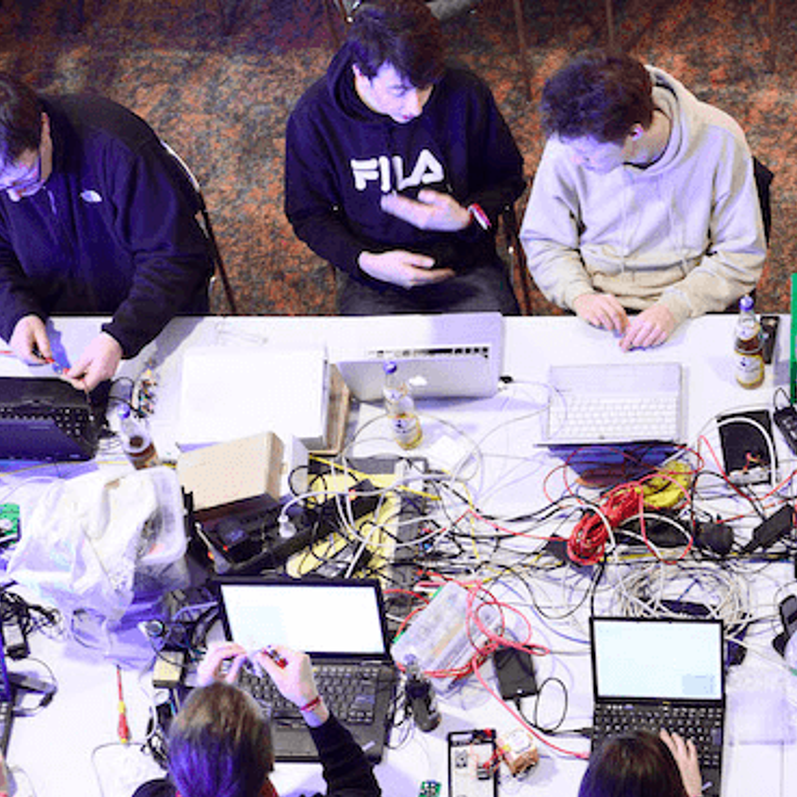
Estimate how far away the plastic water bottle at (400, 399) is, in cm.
340.2
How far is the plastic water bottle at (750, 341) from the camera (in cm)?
345.7
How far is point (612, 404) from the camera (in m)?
3.369
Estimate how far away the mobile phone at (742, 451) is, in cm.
335.5
